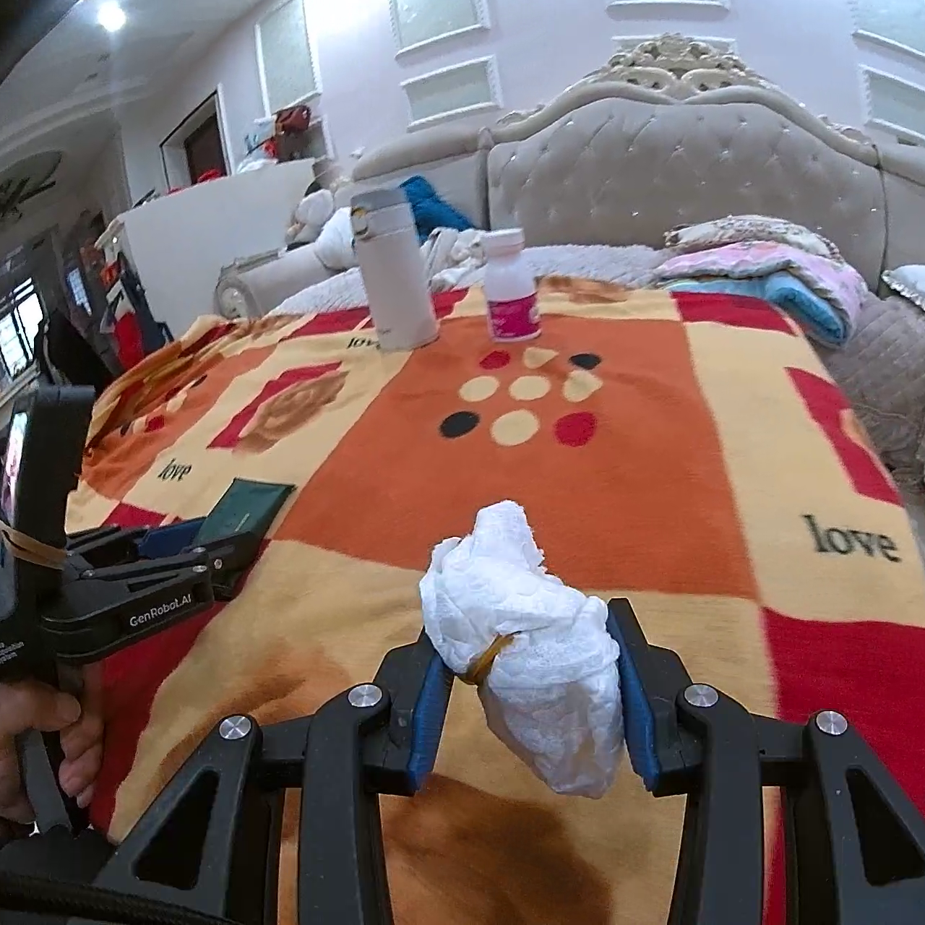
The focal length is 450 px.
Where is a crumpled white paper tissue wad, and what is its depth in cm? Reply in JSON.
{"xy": [535, 651], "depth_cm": 8.6}
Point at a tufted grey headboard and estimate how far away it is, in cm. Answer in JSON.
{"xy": [686, 174], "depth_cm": 108.8}
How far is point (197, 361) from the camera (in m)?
0.57
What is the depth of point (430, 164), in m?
1.47
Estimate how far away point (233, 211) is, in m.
1.33
